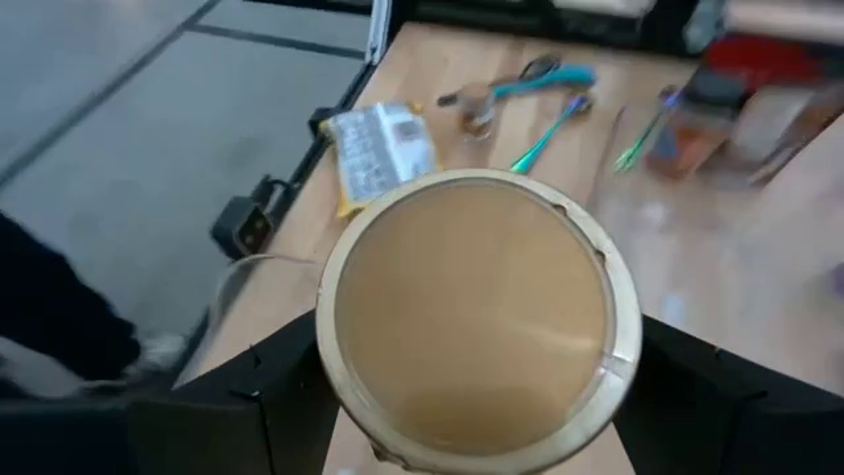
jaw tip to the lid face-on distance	29 mm
